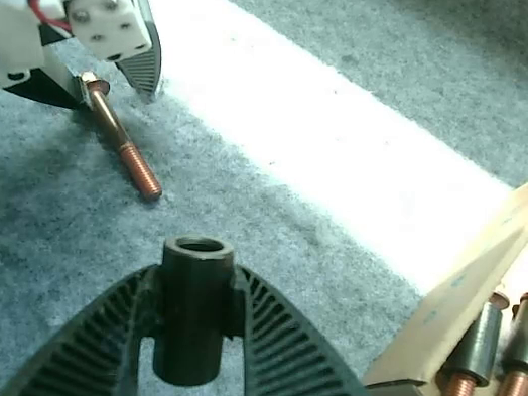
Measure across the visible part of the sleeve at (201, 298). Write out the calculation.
Real span ≈ 4.2 cm
Edge pixels: (191, 386), (209, 237)
Span in the image = √((209 − 191)² + (386 − 237)²) = 150 px
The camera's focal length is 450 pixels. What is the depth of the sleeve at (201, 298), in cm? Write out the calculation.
Distance from the camera = focal length × real span / span in the image = 450 × 4.2 / 150 = 12.6 cm
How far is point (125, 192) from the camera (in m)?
0.221
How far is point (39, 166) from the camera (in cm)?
22.0
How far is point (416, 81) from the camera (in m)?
0.292
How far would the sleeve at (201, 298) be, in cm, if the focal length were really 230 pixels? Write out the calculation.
Distance from the camera = focal length × real span / span in the image = 230 × 4.2 / 150 = 6.4 cm
